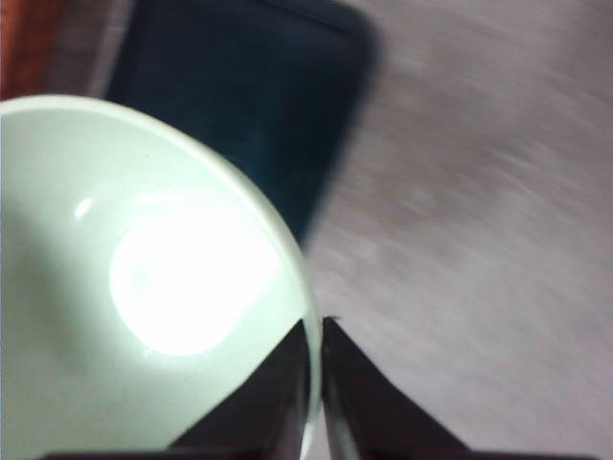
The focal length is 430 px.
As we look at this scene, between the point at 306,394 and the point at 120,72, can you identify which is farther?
the point at 120,72

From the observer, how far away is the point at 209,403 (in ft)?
0.494

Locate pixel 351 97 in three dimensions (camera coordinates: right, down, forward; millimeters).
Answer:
(21, -77, 254)

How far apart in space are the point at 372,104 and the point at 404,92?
0.065ft

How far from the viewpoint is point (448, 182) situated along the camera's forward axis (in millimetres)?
251

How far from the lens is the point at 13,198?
13.7cm

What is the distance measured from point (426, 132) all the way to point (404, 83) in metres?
0.031

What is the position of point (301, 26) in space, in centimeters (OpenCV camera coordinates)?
(-0.8, -12.0, 25.8)

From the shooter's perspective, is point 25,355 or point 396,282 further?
point 396,282

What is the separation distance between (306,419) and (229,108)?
0.694 feet

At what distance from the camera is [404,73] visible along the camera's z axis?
252 millimetres

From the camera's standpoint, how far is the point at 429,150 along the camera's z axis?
25.2cm

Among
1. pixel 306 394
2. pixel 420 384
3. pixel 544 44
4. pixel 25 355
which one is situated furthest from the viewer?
pixel 420 384

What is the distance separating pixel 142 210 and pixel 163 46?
17.0 cm

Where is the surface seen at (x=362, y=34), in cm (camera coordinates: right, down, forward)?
(2.7, -11.1, 24.8)

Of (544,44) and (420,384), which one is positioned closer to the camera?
(544,44)

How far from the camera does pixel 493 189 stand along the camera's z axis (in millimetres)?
247

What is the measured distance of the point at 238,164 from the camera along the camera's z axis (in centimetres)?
27.2

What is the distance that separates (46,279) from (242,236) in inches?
2.89

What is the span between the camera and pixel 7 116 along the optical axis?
0.112 meters

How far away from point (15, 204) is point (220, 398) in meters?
0.092

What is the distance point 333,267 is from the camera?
26.8 cm

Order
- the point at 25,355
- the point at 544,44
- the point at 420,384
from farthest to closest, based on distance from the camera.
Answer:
the point at 420,384
the point at 544,44
the point at 25,355
